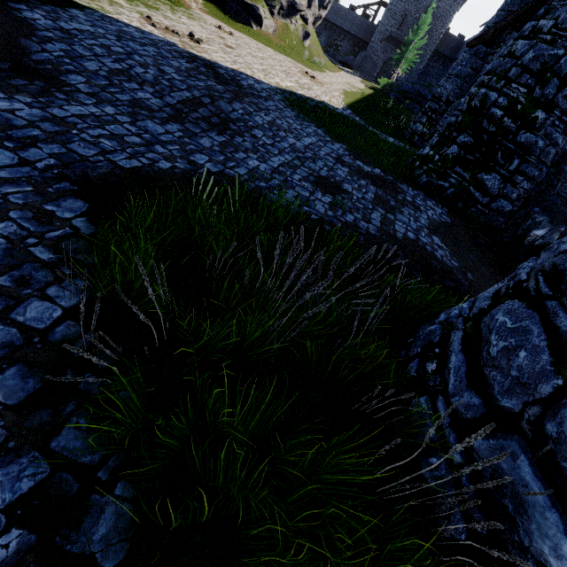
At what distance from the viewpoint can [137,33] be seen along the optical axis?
8.23 metres

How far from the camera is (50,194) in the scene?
3.28 m

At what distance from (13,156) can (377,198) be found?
741cm

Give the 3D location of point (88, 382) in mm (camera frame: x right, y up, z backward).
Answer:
(-1514, -766, -2197)

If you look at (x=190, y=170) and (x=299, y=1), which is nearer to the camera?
(x=190, y=170)

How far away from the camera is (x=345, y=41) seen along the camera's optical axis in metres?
51.8

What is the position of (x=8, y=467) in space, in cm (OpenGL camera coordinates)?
(-168, -112, -173)

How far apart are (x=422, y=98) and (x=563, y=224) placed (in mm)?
34968

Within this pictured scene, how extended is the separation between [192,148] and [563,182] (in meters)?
12.0

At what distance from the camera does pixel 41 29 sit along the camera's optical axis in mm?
5824

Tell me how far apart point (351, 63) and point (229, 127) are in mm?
46427

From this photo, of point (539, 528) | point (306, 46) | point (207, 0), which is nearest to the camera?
point (539, 528)

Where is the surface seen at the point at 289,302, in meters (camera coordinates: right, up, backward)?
(0.07, -0.22, -3.21)

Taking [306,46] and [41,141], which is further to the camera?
[306,46]

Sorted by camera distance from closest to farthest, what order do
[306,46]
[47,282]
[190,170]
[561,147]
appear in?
[47,282] < [190,170] < [561,147] < [306,46]

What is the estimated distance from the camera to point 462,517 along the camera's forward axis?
91.3 inches

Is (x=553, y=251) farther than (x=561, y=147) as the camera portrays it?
No

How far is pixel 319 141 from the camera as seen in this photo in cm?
956

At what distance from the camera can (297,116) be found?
420 inches

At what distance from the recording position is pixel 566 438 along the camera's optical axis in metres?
1.92

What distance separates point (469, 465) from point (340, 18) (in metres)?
68.2

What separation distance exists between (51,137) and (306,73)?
17.8 m

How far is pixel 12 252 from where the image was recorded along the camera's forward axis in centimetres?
257
